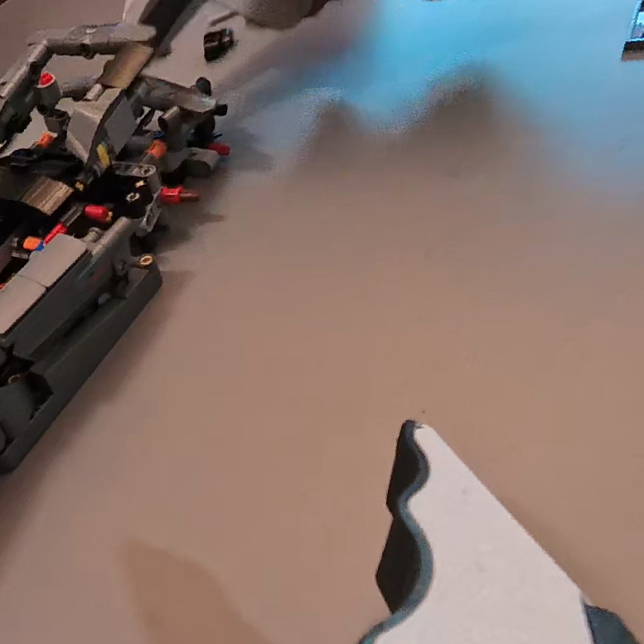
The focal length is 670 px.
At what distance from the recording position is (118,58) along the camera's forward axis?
11.01 inches

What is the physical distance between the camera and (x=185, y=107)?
0.296 m

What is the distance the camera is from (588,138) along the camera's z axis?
301 mm

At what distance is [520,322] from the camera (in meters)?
0.237

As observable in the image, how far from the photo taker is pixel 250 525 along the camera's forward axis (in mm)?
189

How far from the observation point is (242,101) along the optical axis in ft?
1.195

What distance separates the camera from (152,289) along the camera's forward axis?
0.262 metres

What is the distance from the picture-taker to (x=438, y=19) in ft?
1.266
